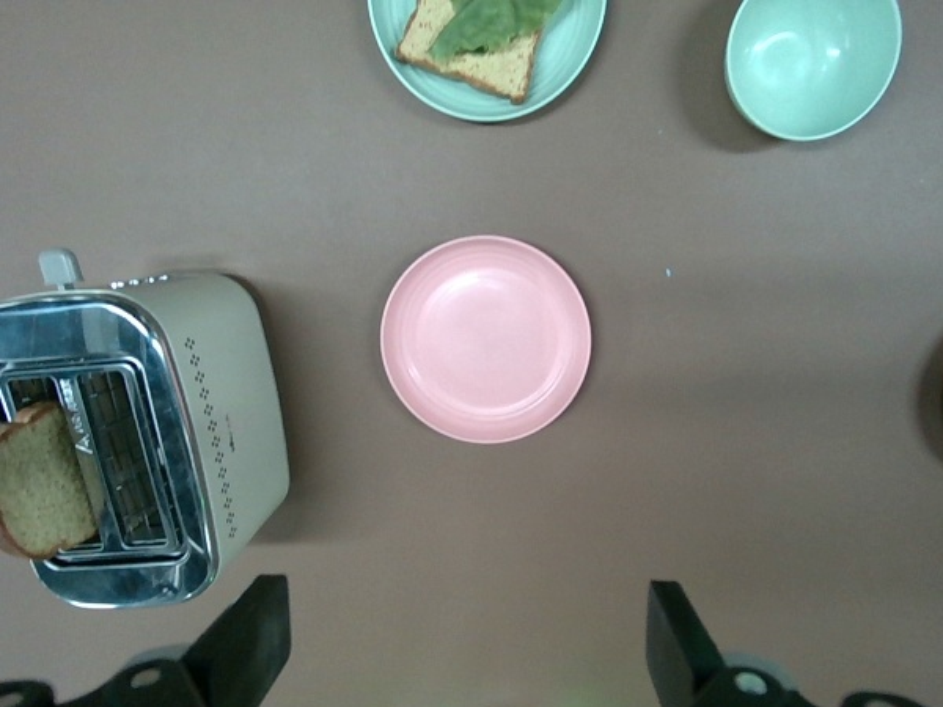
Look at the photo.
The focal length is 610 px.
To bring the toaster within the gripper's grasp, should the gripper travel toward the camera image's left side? yes
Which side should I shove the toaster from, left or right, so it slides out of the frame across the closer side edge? right
